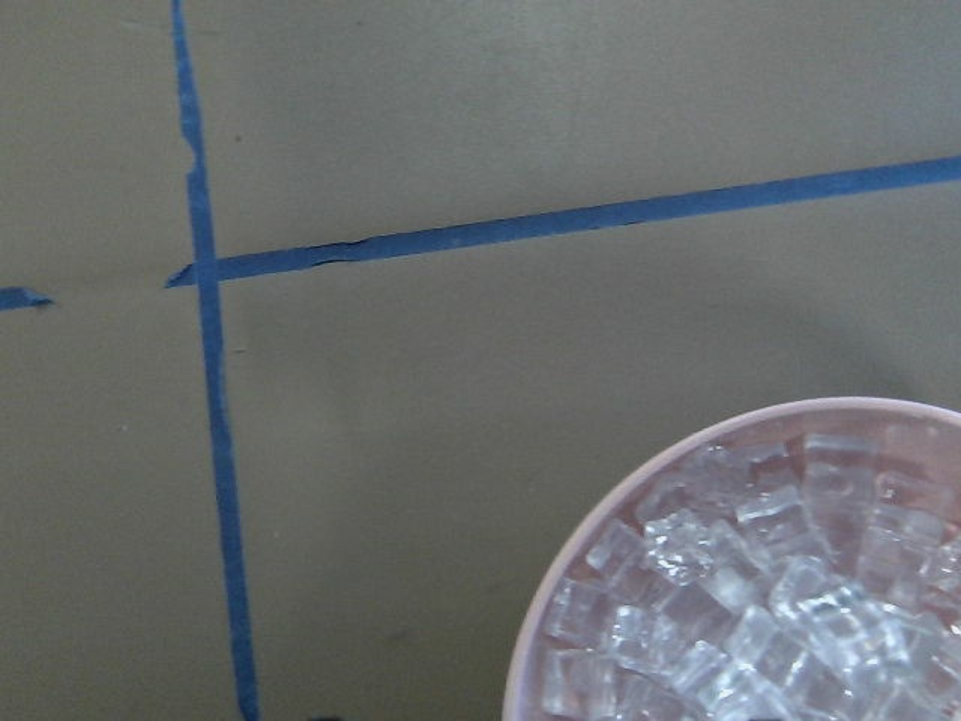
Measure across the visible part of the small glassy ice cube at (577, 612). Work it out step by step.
Real size ≈ 2.2 cm
Edges: (568, 641), (587, 583)
Size in pixels = √((587 - 568)² + (641 - 583)²) = 61 px
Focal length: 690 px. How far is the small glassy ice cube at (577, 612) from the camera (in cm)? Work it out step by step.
Depth = focal length × real size / size in pixels = 690 × 2.2 / 61 = 24.9 cm
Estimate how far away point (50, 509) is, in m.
0.316
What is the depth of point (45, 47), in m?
0.320
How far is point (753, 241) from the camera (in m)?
0.302
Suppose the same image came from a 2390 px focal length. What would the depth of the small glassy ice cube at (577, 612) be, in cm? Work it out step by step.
Depth = focal length × real size / size in pixels = 2390 × 2.2 / 61 = 86.2 cm
